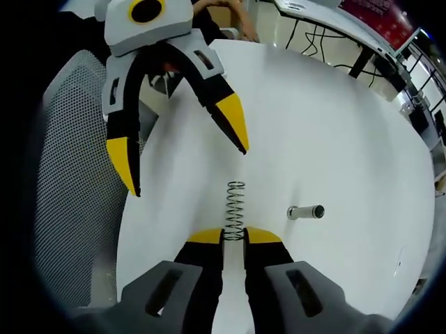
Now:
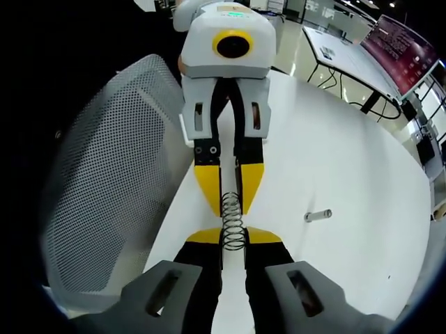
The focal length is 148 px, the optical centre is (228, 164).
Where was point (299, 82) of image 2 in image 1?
[270, 48]
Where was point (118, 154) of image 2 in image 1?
[63, 163]
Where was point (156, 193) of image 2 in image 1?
[112, 197]
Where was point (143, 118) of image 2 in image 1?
[81, 119]
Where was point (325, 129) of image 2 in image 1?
[306, 93]
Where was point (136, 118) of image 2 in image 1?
[74, 121]
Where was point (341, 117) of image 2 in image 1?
[326, 80]
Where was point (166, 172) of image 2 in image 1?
hidden
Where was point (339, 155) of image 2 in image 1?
[329, 124]
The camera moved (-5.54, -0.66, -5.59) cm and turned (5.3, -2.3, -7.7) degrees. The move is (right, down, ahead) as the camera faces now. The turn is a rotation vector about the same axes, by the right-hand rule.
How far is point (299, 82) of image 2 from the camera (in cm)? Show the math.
Same point in image 1: (270, 48)
Lens distortion: too large to triangulate
Depth: about 34.5 cm
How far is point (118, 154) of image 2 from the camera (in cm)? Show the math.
Same point in image 1: (63, 163)
Lens distortion: too large to triangulate
Depth: about 15.8 cm
